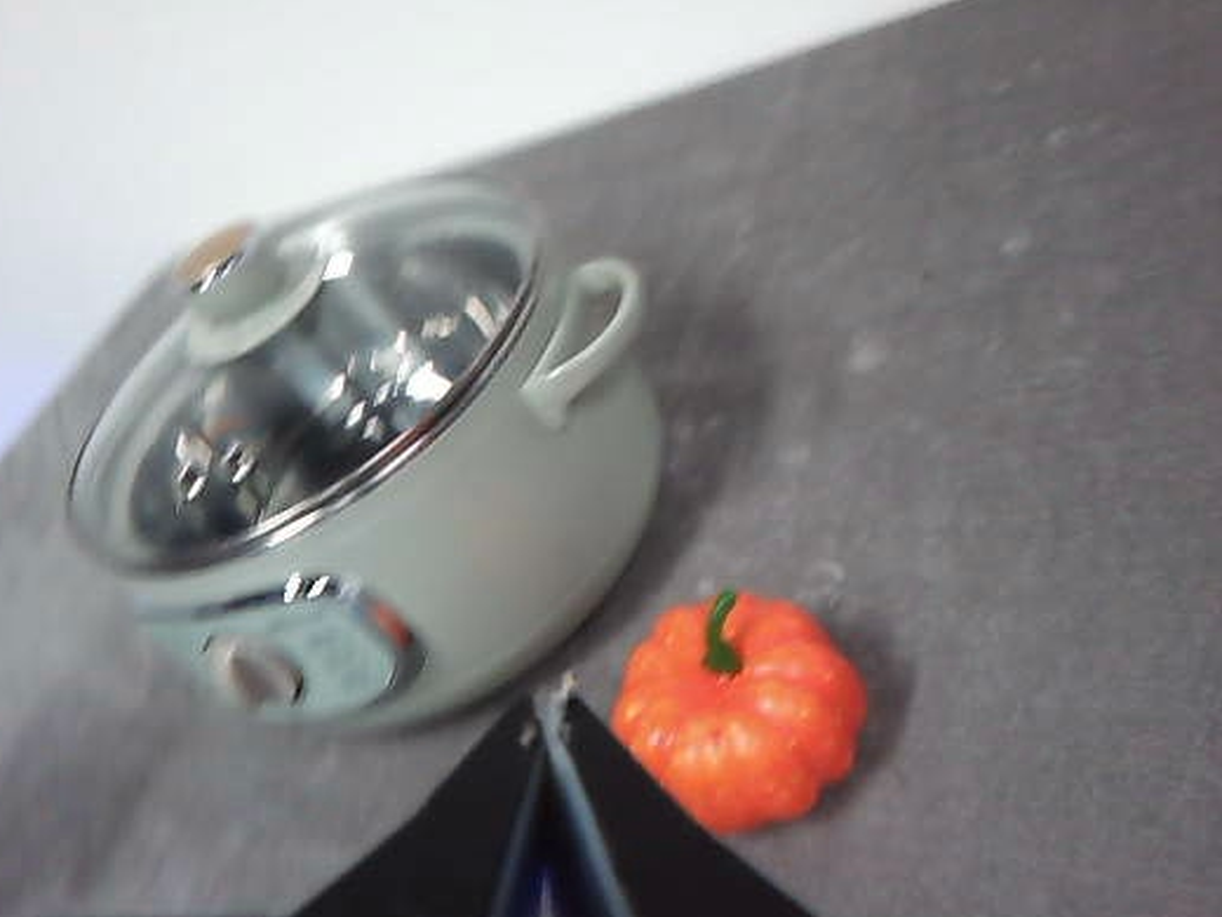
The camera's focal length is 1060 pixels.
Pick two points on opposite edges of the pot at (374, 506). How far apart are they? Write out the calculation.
Physical size ≈ 21.1 cm
Edges: (209, 241), (558, 642)
Size in pixels = sqrt((558 - 209)^2 + (642 - 241)^2) = 532 px
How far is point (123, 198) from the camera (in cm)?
101.4
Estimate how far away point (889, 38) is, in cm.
68.9
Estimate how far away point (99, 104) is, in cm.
93.3
